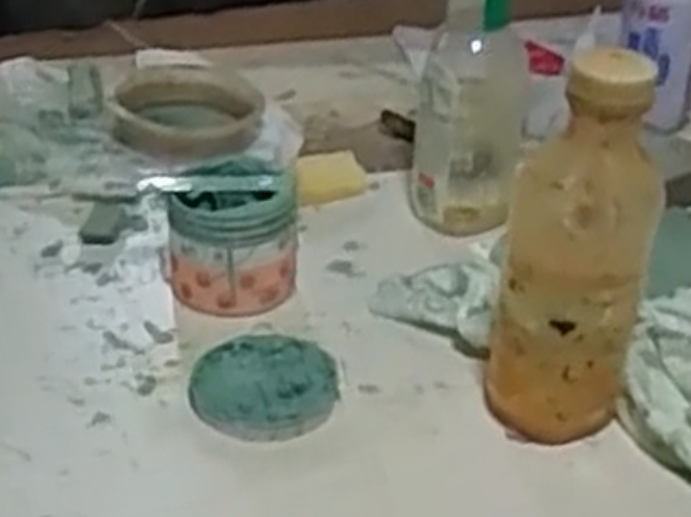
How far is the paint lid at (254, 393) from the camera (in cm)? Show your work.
Edges: (188, 386), (338, 386)
Actual size ≈ 8.7 cm
Size in pixels = 338 - 188 = 150 px
Focal length ≈ 1290 px
Distance = focal length * actual size / size in pixels = 1290 * 8.7 / 150 = 74.8 cm
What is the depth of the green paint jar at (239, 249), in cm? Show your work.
Edges: (231, 161), (230, 318)
Actual size ≈ 10.0 cm
Size in pixels = sqrt((231 - 230)^2 + (318 - 161)^2) = 157 px
Distance = focal length * actual size / size in pixels = 1290 * 10.0 / 157 = 82.2 cm
